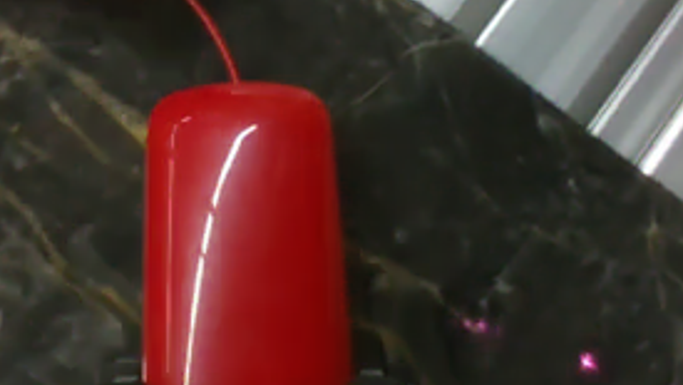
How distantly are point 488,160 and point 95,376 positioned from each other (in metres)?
0.12

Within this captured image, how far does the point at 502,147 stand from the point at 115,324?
0.11 meters

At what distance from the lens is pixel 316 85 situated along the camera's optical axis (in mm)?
293

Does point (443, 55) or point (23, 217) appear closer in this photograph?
point (23, 217)

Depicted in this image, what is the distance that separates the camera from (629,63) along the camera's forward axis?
312 mm

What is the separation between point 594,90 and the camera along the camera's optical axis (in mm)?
309

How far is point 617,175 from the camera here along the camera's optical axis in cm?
30.8

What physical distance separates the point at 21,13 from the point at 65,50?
1.5 cm

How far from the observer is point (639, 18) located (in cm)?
31.3

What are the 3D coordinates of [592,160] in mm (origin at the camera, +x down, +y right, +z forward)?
(-9, 67, 307)

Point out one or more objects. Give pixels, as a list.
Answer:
- handset [242, 244]

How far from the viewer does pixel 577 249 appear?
0.30 meters

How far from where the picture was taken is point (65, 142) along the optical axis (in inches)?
10.98

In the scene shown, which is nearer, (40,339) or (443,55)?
(40,339)

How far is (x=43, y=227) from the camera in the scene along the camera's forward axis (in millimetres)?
277

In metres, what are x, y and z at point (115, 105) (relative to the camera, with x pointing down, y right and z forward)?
(-0.022, -0.058, 0.282)

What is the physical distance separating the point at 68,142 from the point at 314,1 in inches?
2.92
